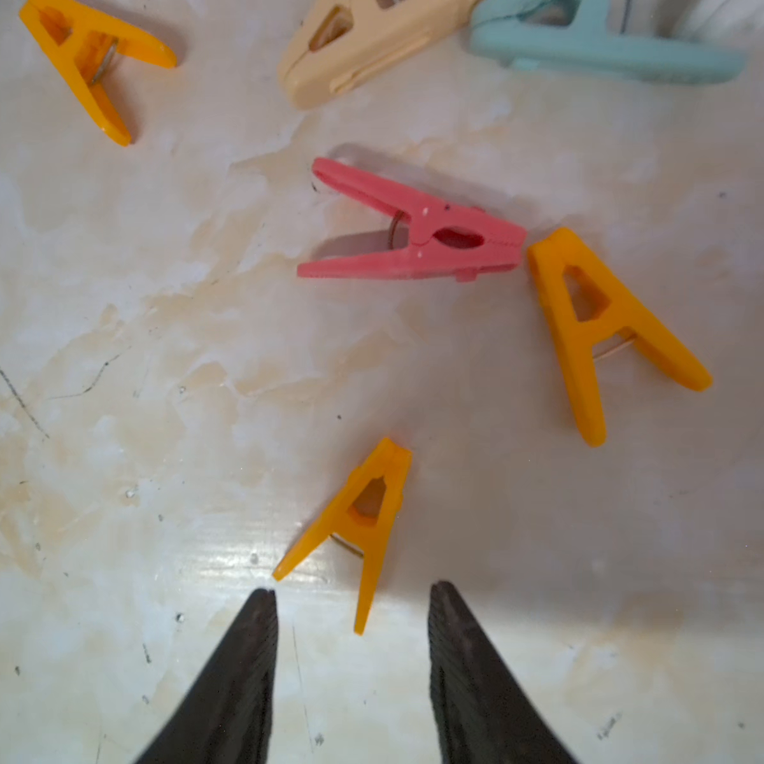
How much lateral travel brings the tool tip in line with the orange clothespin at (561, 256) (inches)? No need to be exact. 2 in to the right
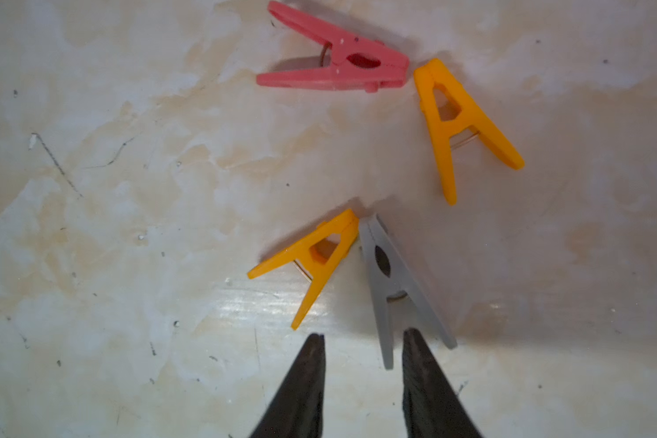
How much lateral travel brings the tool tip in line with the orange clothespin at (431, 76) (inches)? No need to be exact. 1 in to the right
